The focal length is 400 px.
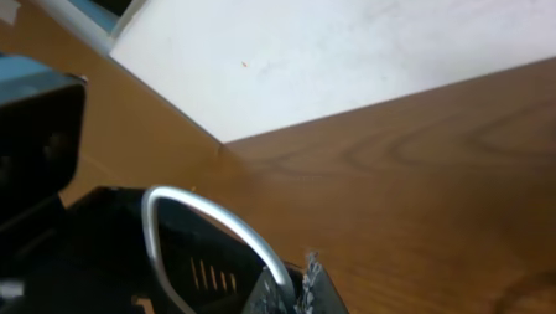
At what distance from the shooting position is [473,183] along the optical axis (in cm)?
42.2

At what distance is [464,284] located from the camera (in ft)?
1.187

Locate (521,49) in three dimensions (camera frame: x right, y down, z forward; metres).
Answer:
(0.280, -0.124, 0.453)

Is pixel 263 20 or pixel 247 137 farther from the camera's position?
pixel 247 137

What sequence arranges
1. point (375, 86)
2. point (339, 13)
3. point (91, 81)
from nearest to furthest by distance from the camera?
point (339, 13), point (375, 86), point (91, 81)

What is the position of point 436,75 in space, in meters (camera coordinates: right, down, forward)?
(0.217, -0.112, 0.545)

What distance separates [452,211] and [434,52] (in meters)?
0.215

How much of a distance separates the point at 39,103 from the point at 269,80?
2.071 feet

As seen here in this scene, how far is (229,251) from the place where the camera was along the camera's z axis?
0.504ft

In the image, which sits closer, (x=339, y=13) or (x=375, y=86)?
(x=339, y=13)

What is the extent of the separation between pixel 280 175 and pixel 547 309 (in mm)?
491

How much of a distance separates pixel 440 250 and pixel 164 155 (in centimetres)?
74.4

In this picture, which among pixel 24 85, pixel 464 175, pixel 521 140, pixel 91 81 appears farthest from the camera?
pixel 91 81

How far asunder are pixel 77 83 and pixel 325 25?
0.478 meters

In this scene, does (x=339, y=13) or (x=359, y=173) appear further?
(x=359, y=173)

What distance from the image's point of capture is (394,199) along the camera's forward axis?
1.619ft

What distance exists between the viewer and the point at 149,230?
6.26 inches

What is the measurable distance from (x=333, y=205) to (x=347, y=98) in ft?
0.651

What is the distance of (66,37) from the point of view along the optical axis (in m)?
0.894

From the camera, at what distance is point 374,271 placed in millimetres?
450

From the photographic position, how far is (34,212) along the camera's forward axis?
14.6cm

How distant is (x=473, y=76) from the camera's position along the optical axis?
0.517 metres

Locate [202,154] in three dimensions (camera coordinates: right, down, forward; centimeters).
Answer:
(-19.5, -0.6, 105.0)
